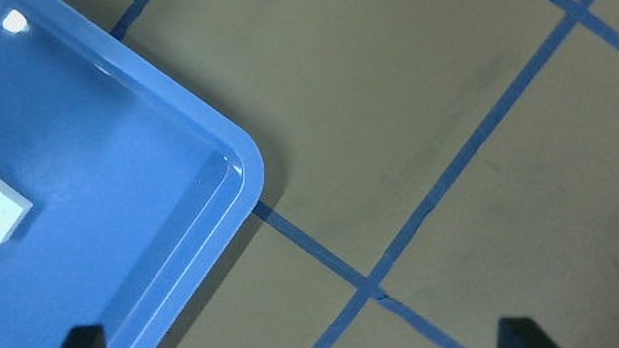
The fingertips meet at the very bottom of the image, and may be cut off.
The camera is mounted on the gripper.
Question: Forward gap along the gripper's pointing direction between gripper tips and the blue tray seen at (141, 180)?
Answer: It's 0.284 metres.

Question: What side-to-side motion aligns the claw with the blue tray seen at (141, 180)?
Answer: Maybe 0.090 metres to the left.

